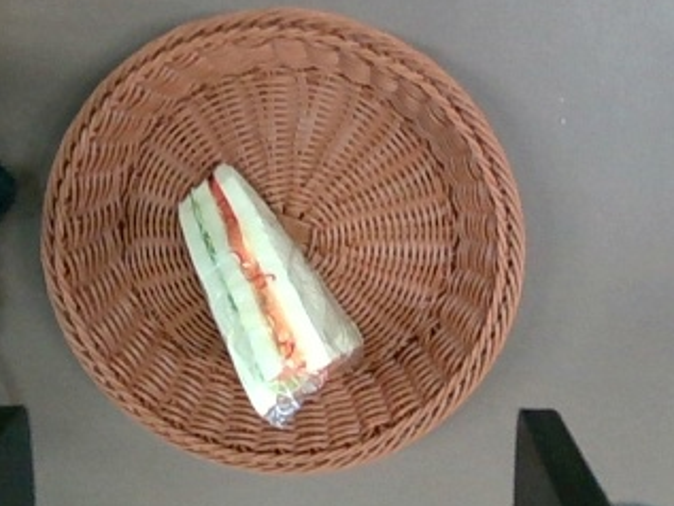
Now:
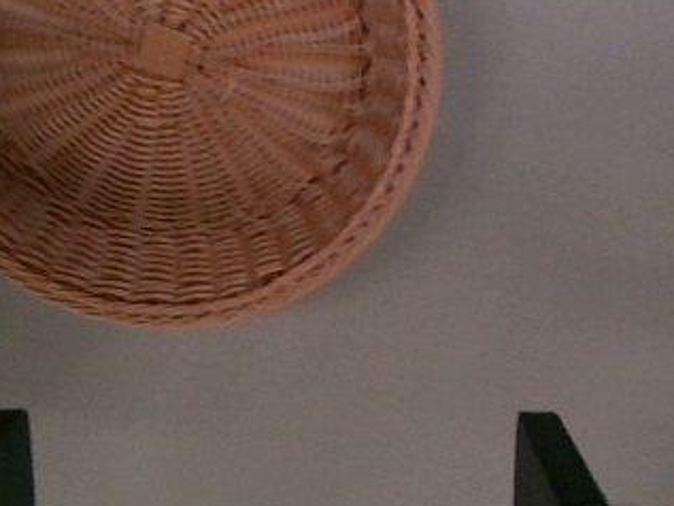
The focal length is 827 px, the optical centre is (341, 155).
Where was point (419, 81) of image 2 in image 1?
[508, 263]
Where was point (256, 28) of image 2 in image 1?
[362, 214]
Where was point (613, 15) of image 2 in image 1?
[666, 194]
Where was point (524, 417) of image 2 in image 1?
on the gripper
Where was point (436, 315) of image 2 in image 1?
hidden
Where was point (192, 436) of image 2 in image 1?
out of view
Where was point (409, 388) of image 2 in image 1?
out of view
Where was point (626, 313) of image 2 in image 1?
out of view
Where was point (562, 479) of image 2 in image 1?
on the gripper
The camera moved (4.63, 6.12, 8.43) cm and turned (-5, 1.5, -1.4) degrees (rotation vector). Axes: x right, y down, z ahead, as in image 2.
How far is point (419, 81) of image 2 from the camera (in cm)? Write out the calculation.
Match in image 1: (508, 263)
Lens distortion: small
Corrected for the turn = (508, 263) rotated by (5, -1.5, 1.4) degrees = (483, 194)
Shift in y = 194 - 81 = 113 px
Pixels from centre = 194 - 155 = 39 px
Depth = (focal length · move down - pixels from centre · move ahead) / shift = (827 · 6.12 - 39 · 8.43) / 113 = (5061.24 - 328.77) / 113 = 4732.47 / 113 = 41.9 cm
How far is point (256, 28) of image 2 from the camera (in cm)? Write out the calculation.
Match in image 1: (362, 214)
Lens distortion: small
Corrected for the turn = (362, 214) rotated by (5, -1.5, 1.4) degrees = (340, 142)
Shift in y = 142 - 28 = 114 px
Pixels from centre = 142 - 155 = -13 px
Depth = (focal length · move down - pixels from centre · move ahead) / shift = (827 · 6.12 - (-13) · 8.43) / 114 = (5061.24 - (-109.59)) / 114 = 5170.83 / 114 = 45.4 cm
